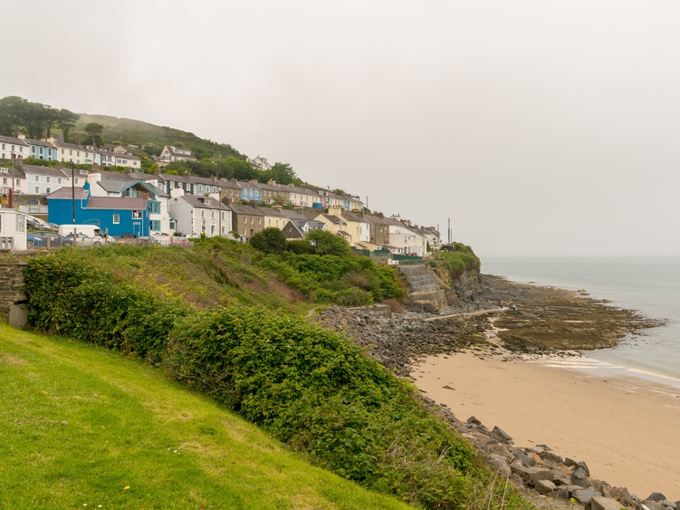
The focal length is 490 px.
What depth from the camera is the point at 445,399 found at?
19835 millimetres

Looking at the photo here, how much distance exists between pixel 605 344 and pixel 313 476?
3495 cm

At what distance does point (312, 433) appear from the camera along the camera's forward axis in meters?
8.12

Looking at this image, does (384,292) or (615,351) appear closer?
(615,351)

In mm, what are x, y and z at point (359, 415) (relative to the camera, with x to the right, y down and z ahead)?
(337, 2726, 8263)

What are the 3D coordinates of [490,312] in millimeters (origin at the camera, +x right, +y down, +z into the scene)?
(16100, 6209, 50901)

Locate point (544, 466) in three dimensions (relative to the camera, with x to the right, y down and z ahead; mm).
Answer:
(5294, 5479, 12205)

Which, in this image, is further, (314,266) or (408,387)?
(314,266)

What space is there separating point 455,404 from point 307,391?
472 inches

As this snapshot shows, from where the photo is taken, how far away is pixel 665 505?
36.5 ft

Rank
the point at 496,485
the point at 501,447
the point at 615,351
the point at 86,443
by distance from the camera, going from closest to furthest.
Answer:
1. the point at 86,443
2. the point at 496,485
3. the point at 501,447
4. the point at 615,351

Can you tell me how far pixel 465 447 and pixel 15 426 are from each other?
7474 millimetres

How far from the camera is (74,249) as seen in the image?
17.1m

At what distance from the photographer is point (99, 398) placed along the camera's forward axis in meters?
8.37

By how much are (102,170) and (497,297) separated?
60479mm

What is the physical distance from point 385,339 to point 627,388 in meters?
13.6

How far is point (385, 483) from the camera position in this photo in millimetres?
7019

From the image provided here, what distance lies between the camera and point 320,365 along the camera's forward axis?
9.71 meters

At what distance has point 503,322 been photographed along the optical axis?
1738 inches

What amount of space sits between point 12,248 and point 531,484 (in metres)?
19.8

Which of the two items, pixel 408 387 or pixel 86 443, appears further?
pixel 408 387

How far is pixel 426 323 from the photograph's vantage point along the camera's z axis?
3896cm

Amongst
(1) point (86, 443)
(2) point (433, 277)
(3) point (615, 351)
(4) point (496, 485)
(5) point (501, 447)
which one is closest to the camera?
(1) point (86, 443)
